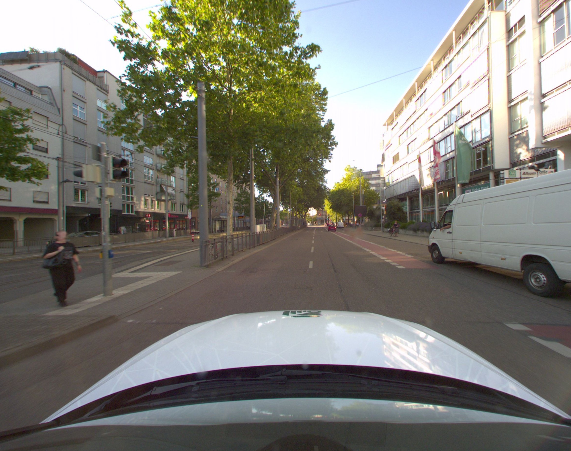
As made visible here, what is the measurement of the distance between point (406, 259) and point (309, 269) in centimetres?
462

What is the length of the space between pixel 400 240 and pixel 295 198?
31325 millimetres

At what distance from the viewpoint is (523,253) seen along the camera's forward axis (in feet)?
16.4

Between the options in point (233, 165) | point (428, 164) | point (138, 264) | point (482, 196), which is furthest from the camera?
point (428, 164)

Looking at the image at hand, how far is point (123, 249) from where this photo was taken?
1840cm

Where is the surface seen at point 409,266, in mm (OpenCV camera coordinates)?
(4272, 1391, 7935)

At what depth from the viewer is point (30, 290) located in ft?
21.2

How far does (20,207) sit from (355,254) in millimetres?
33083

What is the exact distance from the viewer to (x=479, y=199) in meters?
6.50

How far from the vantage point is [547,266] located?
176 inches

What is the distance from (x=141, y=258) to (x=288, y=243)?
9928mm

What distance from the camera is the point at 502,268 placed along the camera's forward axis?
5.72 m

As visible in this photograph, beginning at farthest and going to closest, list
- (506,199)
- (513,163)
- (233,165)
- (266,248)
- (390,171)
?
(390,171), (513,163), (266,248), (233,165), (506,199)

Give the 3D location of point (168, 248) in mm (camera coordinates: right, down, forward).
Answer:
(-8623, 1629, 18091)

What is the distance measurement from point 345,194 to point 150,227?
56341 millimetres

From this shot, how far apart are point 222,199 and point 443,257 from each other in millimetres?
76876

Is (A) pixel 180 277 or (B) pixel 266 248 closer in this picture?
(A) pixel 180 277

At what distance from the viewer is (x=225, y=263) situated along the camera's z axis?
9249mm

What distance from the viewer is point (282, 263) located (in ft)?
29.4

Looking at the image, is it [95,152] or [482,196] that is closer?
[95,152]

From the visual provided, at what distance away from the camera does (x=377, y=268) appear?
7.53 meters

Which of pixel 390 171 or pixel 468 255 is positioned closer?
pixel 468 255

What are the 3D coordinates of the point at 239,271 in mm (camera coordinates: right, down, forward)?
(-1477, 1464, 7776)
